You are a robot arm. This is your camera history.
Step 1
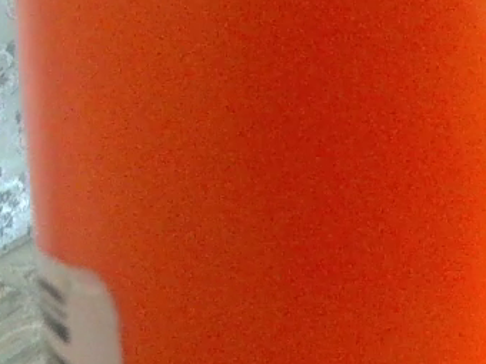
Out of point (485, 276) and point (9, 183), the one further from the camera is point (9, 183).
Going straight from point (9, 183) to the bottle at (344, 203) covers 22.5 inches.
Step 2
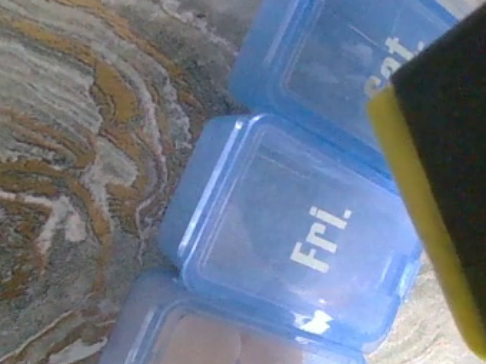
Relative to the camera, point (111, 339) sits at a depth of 3.9 inches.
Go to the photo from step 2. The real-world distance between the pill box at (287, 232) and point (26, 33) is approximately 2.0 inches.
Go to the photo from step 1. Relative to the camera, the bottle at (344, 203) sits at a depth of 1.7 inches.
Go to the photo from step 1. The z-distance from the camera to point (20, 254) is 22.7 inches.
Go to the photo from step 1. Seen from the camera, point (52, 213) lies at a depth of 2.0 inches.
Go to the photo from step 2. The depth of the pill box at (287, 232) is 3.3 inches.
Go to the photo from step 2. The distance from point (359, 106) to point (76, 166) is 1.8 inches.
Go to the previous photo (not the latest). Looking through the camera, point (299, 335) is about 1.8 inches away.
